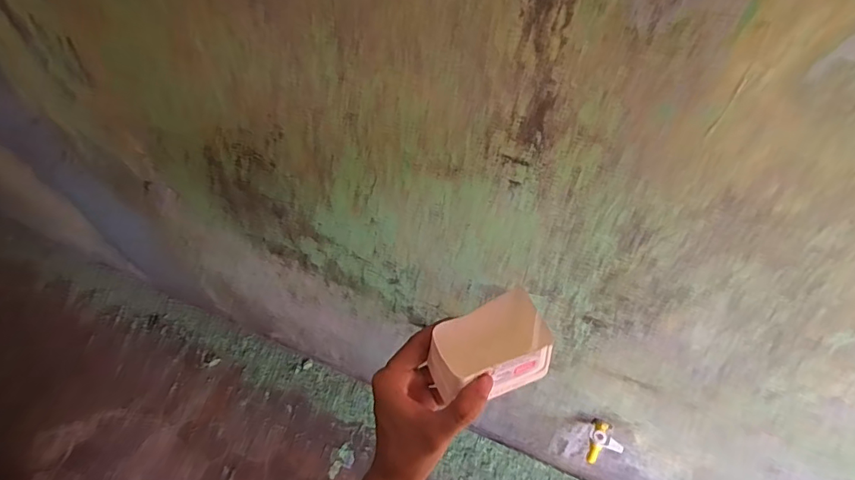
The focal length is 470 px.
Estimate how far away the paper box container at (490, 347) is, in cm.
39.1
